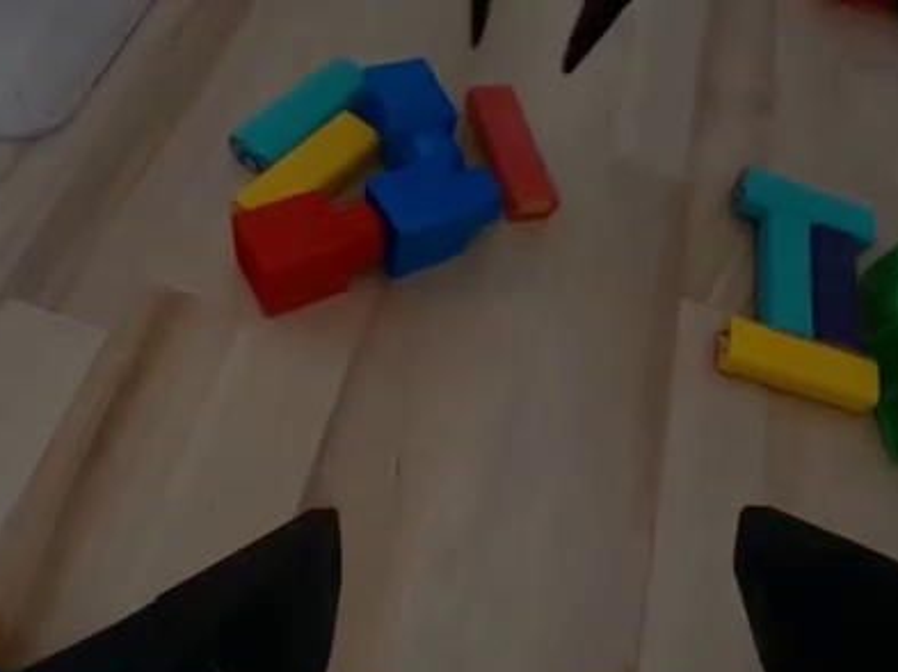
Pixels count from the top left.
With a forward move of 6 inches, do the fingertips end up beyond where they'd be level with the red block at (492, 106)? no
On the image's horizontal axis, does the small yellow plastic brick at (773, 357) fall left or right of the red block at (492, 106)? right
Which vertical direction in the image is the red block at (492, 106) from the small yellow plastic brick at (773, 357)? Answer up or down. up
